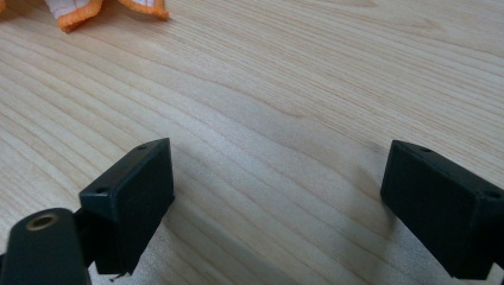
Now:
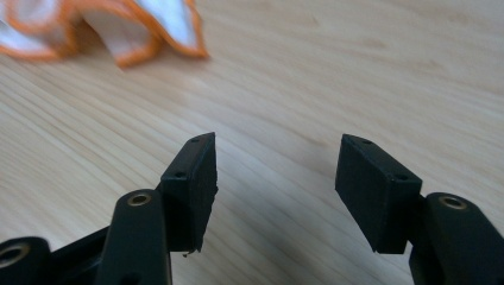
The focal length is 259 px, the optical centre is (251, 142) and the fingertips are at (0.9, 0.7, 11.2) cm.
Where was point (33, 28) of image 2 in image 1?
out of view
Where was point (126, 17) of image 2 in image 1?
out of view
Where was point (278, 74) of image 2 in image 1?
[249, 36]
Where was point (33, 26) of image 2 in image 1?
out of view
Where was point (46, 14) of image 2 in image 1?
out of view
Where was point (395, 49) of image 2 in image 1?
[386, 7]
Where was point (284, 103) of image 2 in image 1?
[255, 70]
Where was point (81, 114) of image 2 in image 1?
[14, 84]
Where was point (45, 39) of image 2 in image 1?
out of view
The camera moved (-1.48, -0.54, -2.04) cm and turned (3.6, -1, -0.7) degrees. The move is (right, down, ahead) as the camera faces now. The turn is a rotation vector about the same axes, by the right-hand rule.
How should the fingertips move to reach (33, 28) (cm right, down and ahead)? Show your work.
Same point in image 1: out of view, so can't triangulate
Depth ~ 15.4 cm
Right of the camera = (x - centre x) * depth / focal length = (33 - 251) * 15.4 / 259 = -13.0 cm
Down from the camera = (y - centre y) * depth / focal length = (28 - 142) * 15.4 / 259 = -6.8 cm
Offset = (right, down, depth) - fingertips = (-13.0, -6.8, 15.4) - (0.9, 0.7, 11.2) = (-13.9, -7.5, 4.2) cm
Between the fingers? no
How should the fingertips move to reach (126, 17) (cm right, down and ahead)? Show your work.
Same point in image 1: out of view, so can't triangulate
Depth ~ 15.2 cm
Right of the camera = (x - centre x) * depth / focal length = (126 - 251) * 15.2 / 259 = -7.3 cm
Down from the camera = (y - centre y) * depth / focal length = (17 - 142) * 15.2 / 259 = -7.3 cm
Offset = (right, down, depth) - fingertips = (-7.3, -7.3, 15.2) - (0.9, 0.7, 11.2) = (-8.2, -8.0, 4.0) cm
Between the fingers? no
